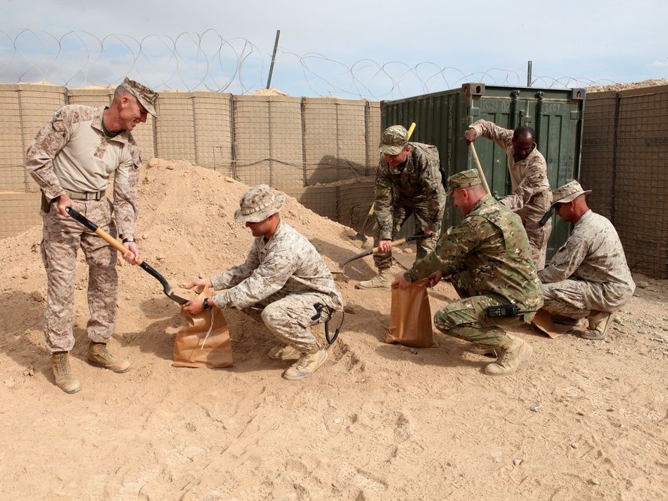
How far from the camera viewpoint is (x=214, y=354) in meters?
4.24

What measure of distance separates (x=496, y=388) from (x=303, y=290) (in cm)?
151

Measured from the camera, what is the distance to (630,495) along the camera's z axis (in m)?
2.71

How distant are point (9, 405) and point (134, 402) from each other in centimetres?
80

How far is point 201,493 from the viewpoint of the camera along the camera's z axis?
2.79 metres

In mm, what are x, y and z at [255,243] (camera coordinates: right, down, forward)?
(-578, -50, 4205)

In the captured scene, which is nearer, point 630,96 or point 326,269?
point 326,269

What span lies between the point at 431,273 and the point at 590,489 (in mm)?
1873

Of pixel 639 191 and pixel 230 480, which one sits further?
pixel 639 191

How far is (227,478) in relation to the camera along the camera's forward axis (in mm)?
2915

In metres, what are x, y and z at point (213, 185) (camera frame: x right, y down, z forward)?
(-1.48, -0.80, 6.98)

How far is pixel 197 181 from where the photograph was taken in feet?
22.8

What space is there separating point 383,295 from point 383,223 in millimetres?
780

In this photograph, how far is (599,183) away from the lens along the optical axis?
8.09 m

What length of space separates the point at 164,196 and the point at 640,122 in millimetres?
6135

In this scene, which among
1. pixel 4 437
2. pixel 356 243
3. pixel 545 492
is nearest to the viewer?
pixel 545 492

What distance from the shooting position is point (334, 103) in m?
9.06

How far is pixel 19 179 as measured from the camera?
7401 mm

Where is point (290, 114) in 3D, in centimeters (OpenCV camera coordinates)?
(-67, -208, 872)

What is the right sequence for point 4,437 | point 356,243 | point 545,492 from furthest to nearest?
point 356,243
point 4,437
point 545,492

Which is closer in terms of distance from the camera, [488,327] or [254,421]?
[254,421]

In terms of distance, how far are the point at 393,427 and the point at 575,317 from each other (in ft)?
7.86

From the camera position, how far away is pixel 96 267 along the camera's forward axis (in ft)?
13.4
